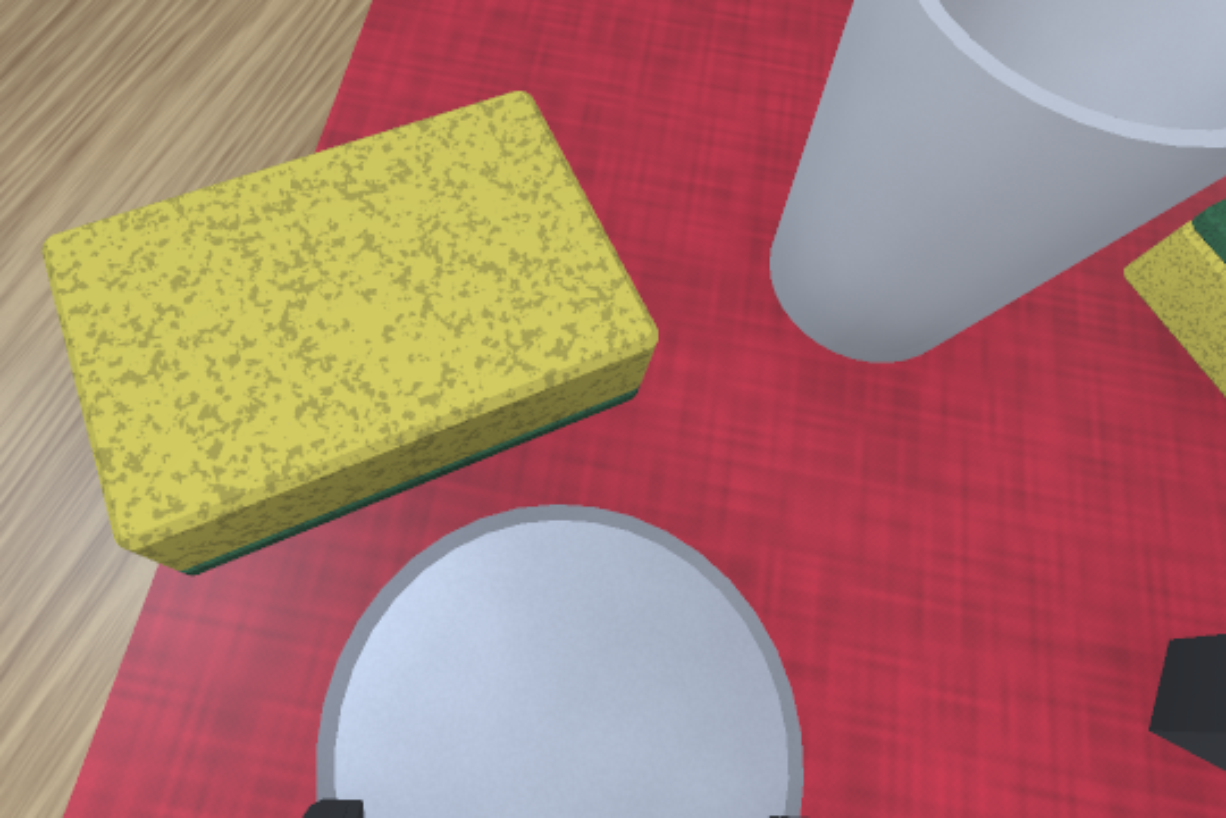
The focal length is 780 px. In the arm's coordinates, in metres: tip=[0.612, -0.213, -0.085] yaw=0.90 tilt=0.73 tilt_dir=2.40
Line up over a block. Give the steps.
Block: pixel (1224, 703)
Going straight down, the gripper lands at: (562, 812)
Gap right in the image: about 0.133 m
Gap up in the image: about 0.022 m
Image right, in the arm's axes = (cos(yaw), sin(yaw)) = (cos(0.90), sin(0.90)) = (0.622, 0.783)
Image up, in the arm's axes = (-sin(yaw), cos(yaw)) = (-0.783, 0.622)
Move = gap right * image right + gap up * image up = 0.133 * (0.622, 0.783) + 0.022 * (-0.783, 0.622) = (0.066, 0.118) m
Goal = tip + move = (0.612, -0.213) + (0.066, 0.118) = (0.678, -0.095) m
Distance to move = sqrt(0.066^2 + 0.118^2) = 0.135 m
Lined up to begin with (within 0.02 m)? 0.135 >= 0.02, so no
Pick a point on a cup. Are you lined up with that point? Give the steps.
Cup: pixel (1002, 160)
Going straight down, the gripper lands at: (562, 812)
Gap right in the image: about 0.063 m
Gap up in the image: about 0.097 m
Image right, in the arm's axes = (cos(yaw), sin(yaw)) = (cos(0.90), sin(0.90)) = (0.622, 0.783)
Image up, in the arm's axes = (-sin(yaw), cos(yaw)) = (-0.783, 0.622)
Move = gap right * image right + gap up * image up = 0.063 * (0.622, 0.783) + 0.097 * (-0.783, 0.622) = (-0.037, 0.110) m
Goal = tip + move = (0.612, -0.213) + (-0.037, 0.110) = (0.575, -0.103) m
Distance to move = sqrt((-0.037)^2 + 0.110^2) = 0.116 m
Lined up (within 0.02 m)? 0.116 >= 0.02, so no
